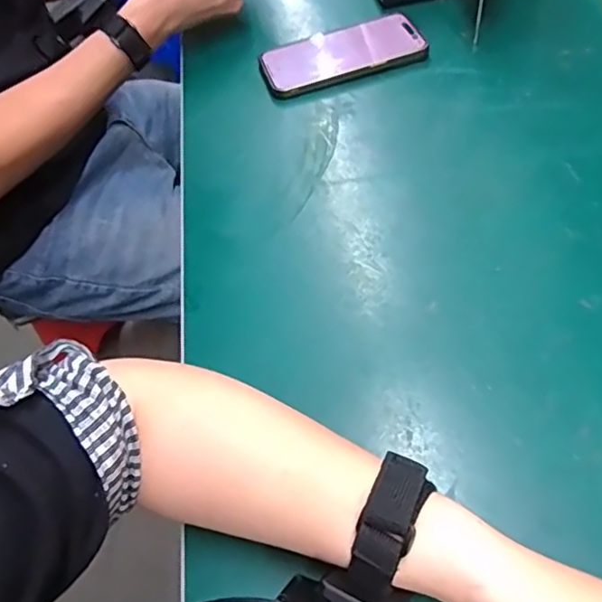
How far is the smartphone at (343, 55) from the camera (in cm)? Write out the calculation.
Edge pixels: (264, 78), (422, 34)
Real size across the view: about 16.5 cm
Size in the image = sqrt((422 - 264)^2 + (78 - 34)^2) = 164 px
Focal length: about 580 px
Depth = focal length * real size / size in the image = 580 * 16.5 / 164 = 58.4 cm
